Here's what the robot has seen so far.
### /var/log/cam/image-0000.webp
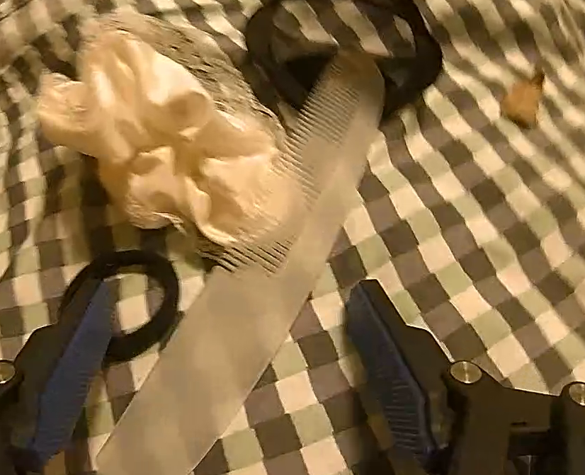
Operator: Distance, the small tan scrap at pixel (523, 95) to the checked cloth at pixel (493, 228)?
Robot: It's about 6.6 cm.
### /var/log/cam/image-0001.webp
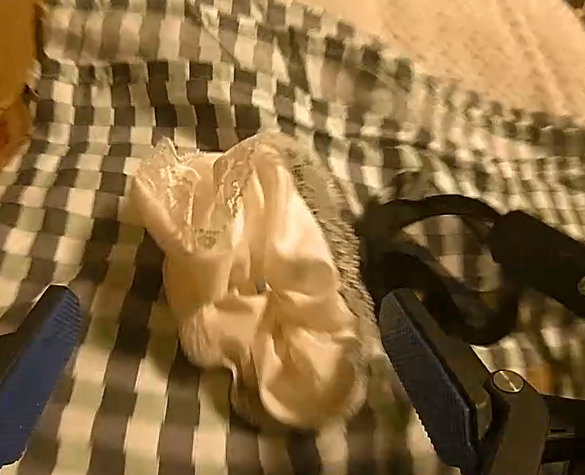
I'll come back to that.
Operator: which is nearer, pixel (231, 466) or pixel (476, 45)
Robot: Pixel (231, 466), it seems.
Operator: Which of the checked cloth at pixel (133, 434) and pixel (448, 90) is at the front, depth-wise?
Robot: That would be the checked cloth at pixel (133, 434).
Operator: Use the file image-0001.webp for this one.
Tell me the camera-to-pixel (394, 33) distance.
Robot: Estimated at 23.2 cm.
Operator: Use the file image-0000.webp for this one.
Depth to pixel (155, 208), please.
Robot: The depth is 12.7 cm.
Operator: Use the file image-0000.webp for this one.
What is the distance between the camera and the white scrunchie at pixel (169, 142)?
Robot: 12.2 cm, roughly.
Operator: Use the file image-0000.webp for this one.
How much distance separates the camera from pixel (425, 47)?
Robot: Close to 14.3 cm.
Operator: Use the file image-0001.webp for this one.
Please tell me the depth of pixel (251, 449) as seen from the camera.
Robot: That's 11.8 cm.
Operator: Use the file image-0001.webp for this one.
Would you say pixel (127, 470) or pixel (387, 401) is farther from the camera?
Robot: Pixel (387, 401) lies farther out.
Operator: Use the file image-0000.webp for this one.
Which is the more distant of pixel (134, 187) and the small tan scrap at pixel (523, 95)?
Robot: My answer is the small tan scrap at pixel (523, 95).
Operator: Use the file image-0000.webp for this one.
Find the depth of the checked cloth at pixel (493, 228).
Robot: About 13.2 cm.
